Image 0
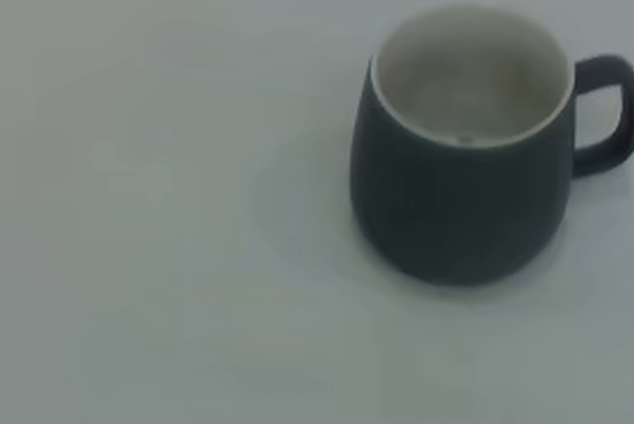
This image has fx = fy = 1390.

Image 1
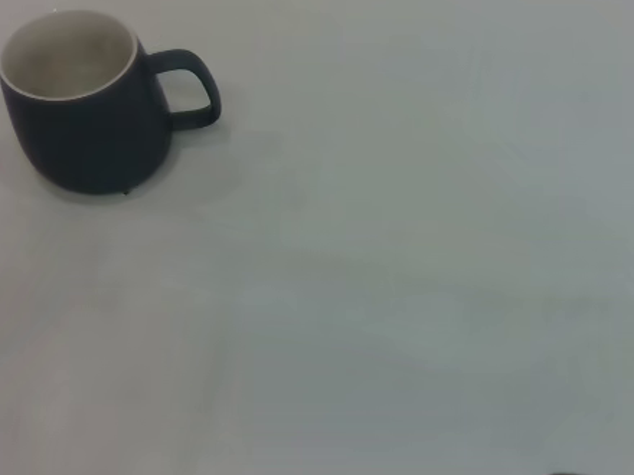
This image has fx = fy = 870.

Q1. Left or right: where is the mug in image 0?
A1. right

